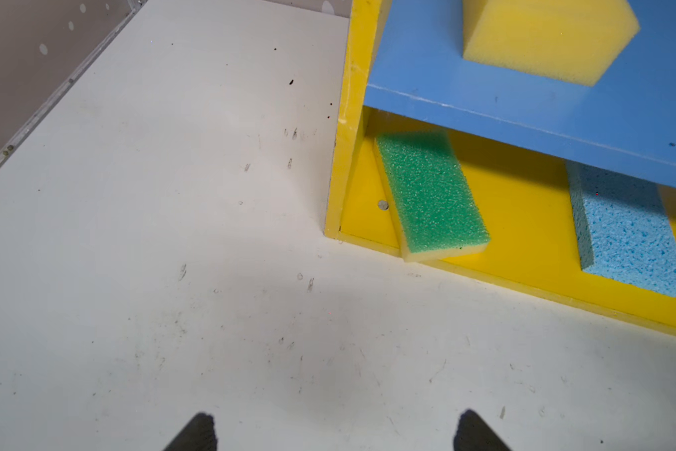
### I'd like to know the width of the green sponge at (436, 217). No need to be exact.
7 cm or so.

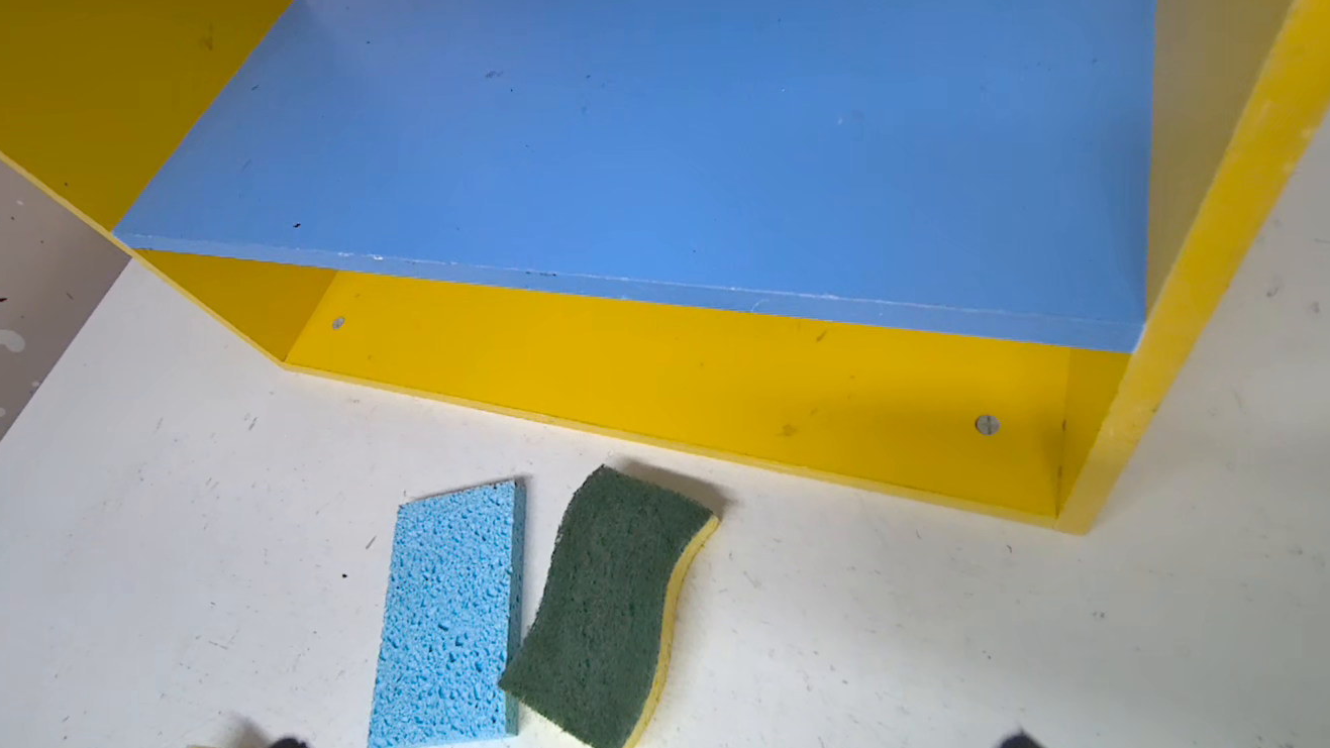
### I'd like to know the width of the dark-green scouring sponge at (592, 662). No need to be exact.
7 cm or so.

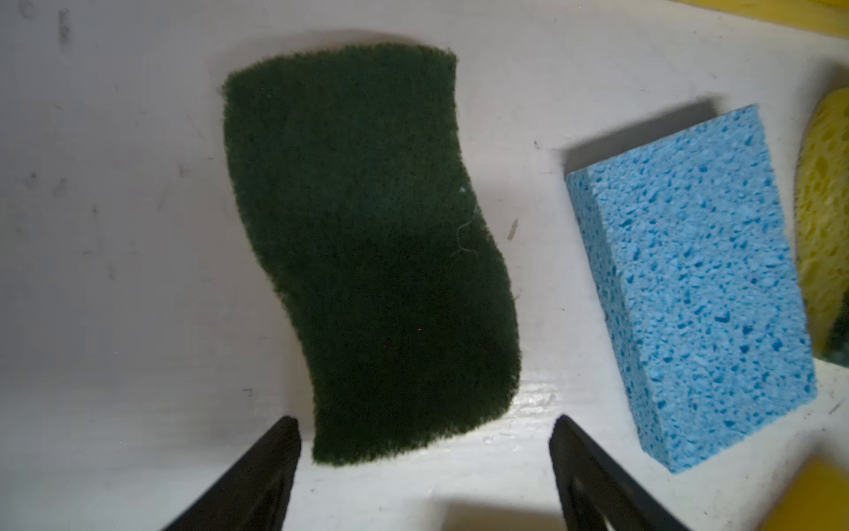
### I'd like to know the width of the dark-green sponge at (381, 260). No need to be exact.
6 cm or so.

